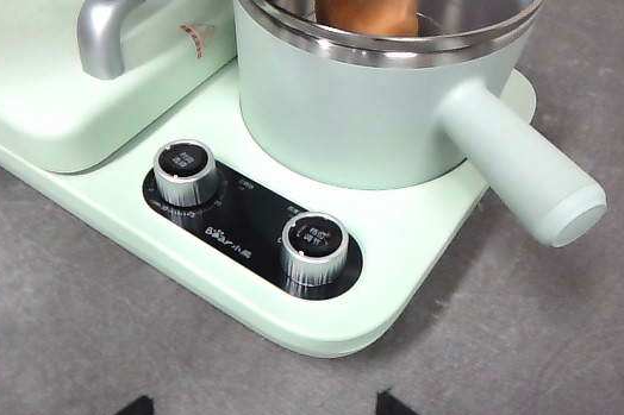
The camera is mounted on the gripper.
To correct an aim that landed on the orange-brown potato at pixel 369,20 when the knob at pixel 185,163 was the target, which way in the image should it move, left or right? left
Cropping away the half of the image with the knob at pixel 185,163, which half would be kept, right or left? right
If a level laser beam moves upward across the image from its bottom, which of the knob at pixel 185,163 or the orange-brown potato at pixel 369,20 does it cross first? the knob
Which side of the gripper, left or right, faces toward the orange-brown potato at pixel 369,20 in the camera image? right
